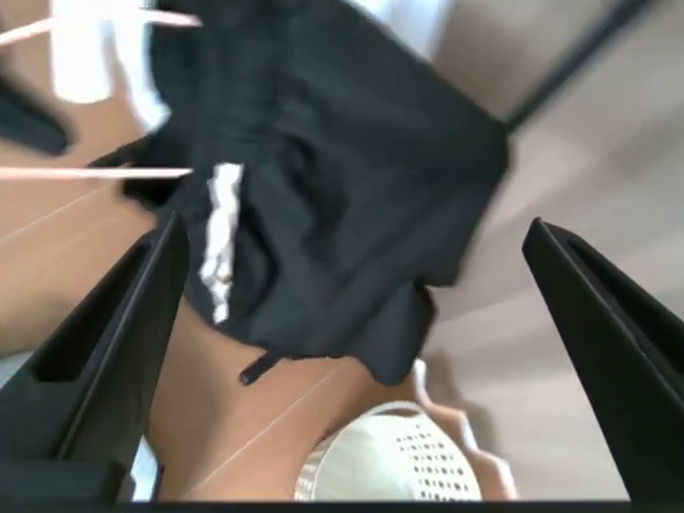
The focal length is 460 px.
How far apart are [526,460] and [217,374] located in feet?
2.759

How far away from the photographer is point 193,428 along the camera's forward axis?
115.0cm

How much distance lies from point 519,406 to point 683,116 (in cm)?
72.9

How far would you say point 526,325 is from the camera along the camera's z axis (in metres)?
0.929

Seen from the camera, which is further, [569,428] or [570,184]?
[569,428]

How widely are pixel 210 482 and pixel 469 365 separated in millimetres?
706

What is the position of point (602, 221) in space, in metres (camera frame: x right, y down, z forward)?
(0.363, -0.049, 0.657)

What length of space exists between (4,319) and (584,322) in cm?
135.8

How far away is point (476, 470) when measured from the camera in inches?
51.90

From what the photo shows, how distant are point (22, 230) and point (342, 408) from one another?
0.996 m

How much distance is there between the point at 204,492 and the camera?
1098 millimetres

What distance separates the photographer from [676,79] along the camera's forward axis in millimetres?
502

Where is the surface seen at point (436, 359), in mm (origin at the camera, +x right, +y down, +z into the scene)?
(269, 295, 1336)

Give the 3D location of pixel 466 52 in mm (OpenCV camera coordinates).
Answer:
(185, -307, 694)

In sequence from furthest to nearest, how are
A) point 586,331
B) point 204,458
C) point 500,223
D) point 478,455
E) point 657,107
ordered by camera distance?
1. point 478,455
2. point 204,458
3. point 500,223
4. point 657,107
5. point 586,331

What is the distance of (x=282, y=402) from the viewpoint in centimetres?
123.6

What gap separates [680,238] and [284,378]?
37.81 inches

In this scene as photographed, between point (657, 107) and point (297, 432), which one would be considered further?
point (297, 432)

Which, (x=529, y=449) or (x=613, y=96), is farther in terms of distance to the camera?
(x=529, y=449)

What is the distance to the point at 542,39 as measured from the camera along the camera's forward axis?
60.1 cm

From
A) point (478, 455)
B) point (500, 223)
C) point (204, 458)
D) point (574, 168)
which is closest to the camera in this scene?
point (574, 168)

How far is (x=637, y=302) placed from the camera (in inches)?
4.30

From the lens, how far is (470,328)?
41.28 inches
